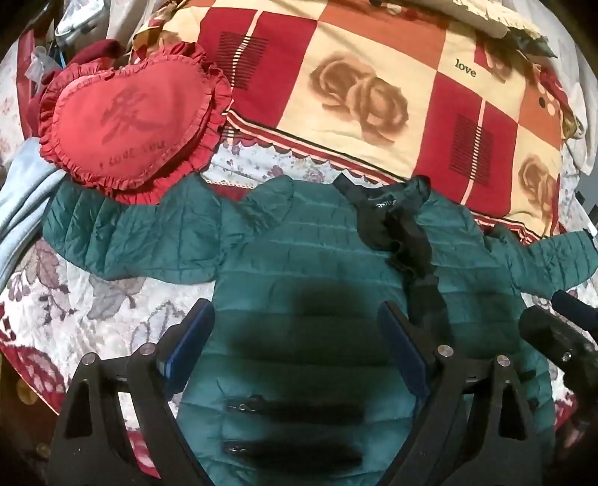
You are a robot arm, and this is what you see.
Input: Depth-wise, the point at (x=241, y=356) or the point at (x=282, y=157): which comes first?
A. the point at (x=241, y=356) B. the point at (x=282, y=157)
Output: A
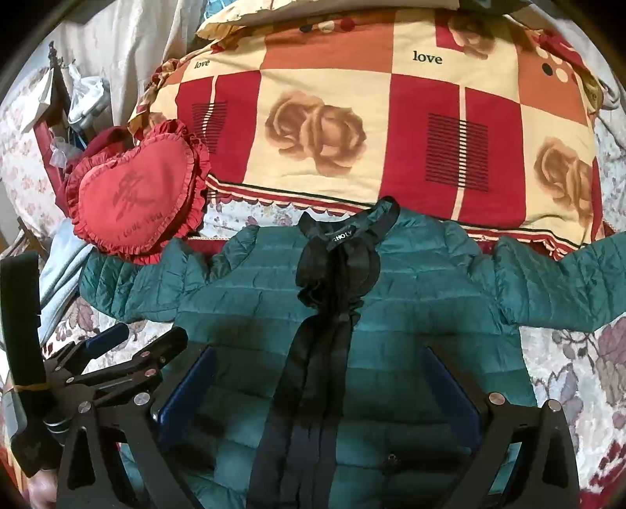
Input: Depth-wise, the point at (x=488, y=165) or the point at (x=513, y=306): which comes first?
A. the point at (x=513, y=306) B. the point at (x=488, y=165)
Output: A
